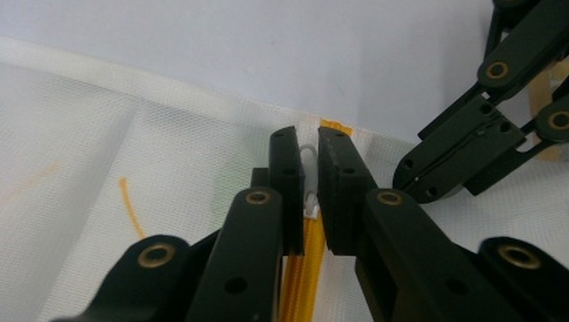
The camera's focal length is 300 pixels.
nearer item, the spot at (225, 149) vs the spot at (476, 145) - The spot at (476, 145).
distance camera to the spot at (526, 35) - 3.2 in.
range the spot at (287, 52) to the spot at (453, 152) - 3.1 in.
